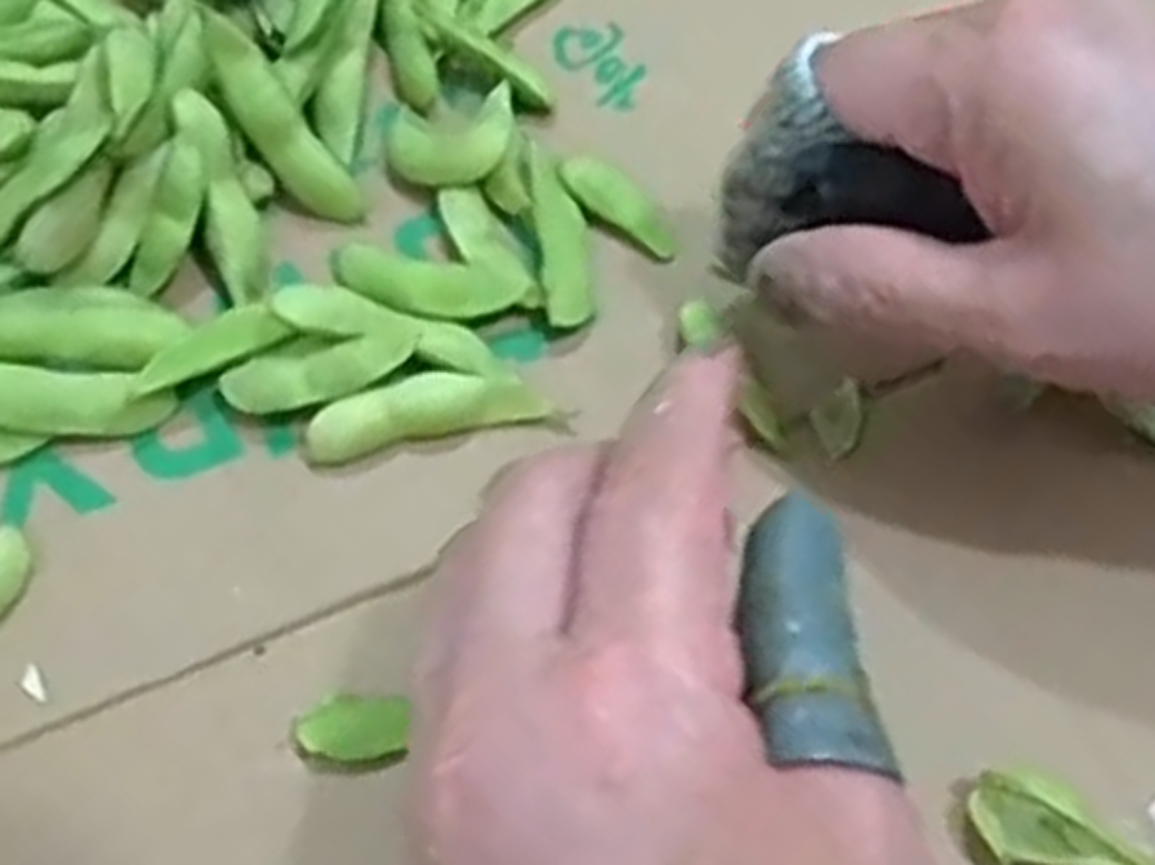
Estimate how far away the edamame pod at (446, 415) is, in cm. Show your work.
Endpoints: (305, 451), (547, 399)
Physical span ~ 5.1 cm
Span in the image = sqrt((547 - 305)**2 + (451 - 399)**2) = 248 px
Focal length ~ 1500 px
Distance from the camera = focal length * physical span / span in the image = 1500 * 5.1 / 248 = 30.8 cm
